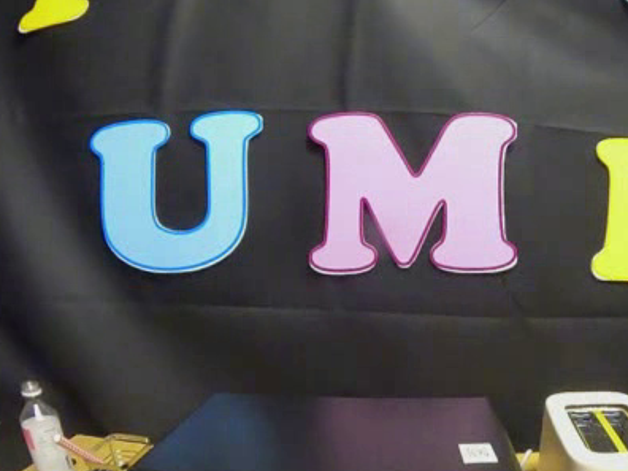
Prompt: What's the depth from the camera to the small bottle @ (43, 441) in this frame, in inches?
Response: 23.0 inches, roughly.

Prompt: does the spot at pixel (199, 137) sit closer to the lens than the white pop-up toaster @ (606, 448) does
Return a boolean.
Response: False

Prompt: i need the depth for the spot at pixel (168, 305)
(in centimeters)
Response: Its depth is about 88.7 centimeters.

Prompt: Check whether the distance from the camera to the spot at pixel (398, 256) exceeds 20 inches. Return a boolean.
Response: True

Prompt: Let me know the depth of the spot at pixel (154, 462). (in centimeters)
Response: I'd estimate 38.4 centimeters.

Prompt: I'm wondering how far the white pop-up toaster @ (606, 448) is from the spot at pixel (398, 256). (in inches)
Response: I get 20.3 inches.

